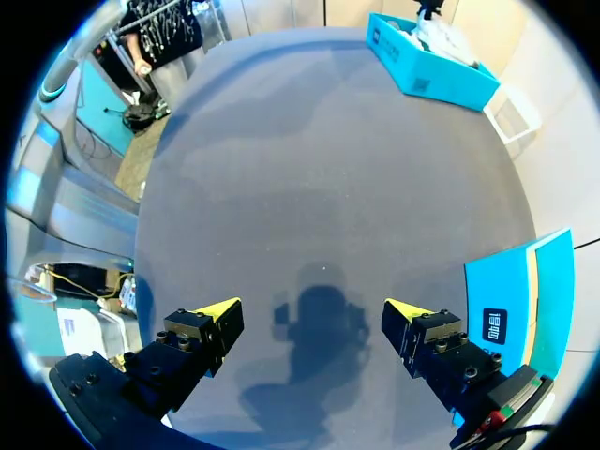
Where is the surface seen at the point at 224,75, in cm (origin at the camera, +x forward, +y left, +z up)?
(42.0, 27.3, 47.7)

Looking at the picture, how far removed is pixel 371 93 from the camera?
36.4 centimetres

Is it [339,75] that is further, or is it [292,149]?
[339,75]

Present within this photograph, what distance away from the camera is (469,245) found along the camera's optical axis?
0.894 ft

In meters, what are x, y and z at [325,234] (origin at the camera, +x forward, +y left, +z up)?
(0.289, -0.018, -0.006)

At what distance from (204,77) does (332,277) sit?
713 millimetres

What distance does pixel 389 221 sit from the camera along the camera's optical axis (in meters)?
0.290

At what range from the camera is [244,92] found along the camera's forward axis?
0.384 meters

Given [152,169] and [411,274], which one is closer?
[411,274]

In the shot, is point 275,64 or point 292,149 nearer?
point 292,149

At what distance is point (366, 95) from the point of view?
36.2 centimetres

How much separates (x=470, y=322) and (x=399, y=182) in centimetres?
28.5

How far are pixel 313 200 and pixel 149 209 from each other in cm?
35.4

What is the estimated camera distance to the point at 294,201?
30.4 centimetres

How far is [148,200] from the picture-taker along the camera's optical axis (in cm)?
32.2

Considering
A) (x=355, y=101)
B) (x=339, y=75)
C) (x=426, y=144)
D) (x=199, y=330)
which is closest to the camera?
(x=199, y=330)

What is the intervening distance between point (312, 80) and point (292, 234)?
388 millimetres

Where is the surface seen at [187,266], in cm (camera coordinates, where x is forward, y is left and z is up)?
(28.4, 21.6, -6.2)

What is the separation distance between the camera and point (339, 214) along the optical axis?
0.970 ft

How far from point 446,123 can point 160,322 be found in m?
0.750

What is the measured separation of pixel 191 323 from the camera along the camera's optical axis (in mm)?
65

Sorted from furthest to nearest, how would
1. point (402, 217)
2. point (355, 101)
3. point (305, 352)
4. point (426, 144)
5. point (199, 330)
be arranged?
point (355, 101) → point (426, 144) → point (402, 217) → point (305, 352) → point (199, 330)

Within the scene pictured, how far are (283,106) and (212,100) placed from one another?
0.714ft
